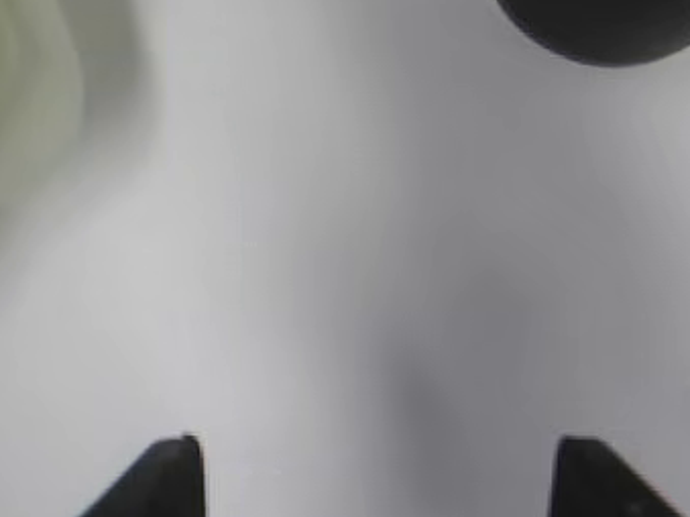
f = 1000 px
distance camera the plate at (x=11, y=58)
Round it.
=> Maybe 25 cm.
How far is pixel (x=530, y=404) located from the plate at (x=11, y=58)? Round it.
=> About 17 cm.
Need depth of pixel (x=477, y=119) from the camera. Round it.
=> Maybe 28 cm.
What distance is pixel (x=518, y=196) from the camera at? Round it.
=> Roughly 28 cm from the viewpoint.
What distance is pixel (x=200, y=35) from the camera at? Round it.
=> 28 cm.
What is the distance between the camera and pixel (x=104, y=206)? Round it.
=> I'd say 28 cm.
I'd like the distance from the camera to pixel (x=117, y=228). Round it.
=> Pixel (x=117, y=228) sits about 28 cm away.
